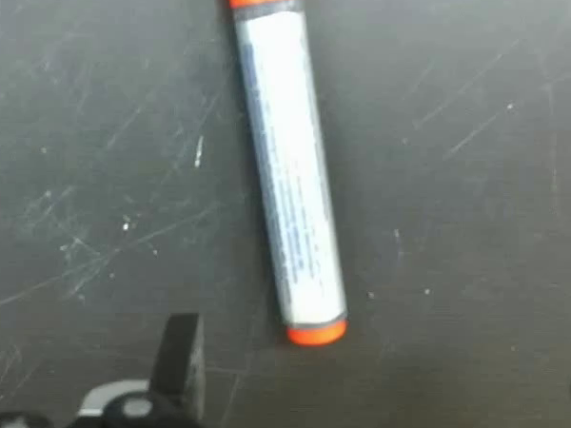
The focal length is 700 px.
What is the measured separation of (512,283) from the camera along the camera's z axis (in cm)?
22.3

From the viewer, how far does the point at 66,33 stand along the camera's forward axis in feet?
0.607

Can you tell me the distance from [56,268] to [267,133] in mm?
72

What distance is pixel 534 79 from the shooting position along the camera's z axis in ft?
0.682

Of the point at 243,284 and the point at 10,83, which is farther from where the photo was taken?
the point at 243,284

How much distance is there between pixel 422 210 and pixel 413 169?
0.013 metres

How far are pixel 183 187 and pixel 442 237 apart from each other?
8.0 cm

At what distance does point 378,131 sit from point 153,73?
0.214ft

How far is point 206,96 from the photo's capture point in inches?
7.66

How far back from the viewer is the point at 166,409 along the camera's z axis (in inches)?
4.46

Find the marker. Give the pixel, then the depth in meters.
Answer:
[290,154], 0.191 meters

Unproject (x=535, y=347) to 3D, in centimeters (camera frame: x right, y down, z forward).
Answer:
(8.2, 4.4, 22.9)

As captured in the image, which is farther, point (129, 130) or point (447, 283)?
point (447, 283)

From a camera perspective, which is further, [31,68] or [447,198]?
[447,198]

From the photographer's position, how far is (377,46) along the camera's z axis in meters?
0.198

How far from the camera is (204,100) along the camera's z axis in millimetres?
195

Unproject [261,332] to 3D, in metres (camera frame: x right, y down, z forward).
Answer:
(-0.008, 0.037, 0.213)

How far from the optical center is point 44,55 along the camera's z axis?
0.609 feet
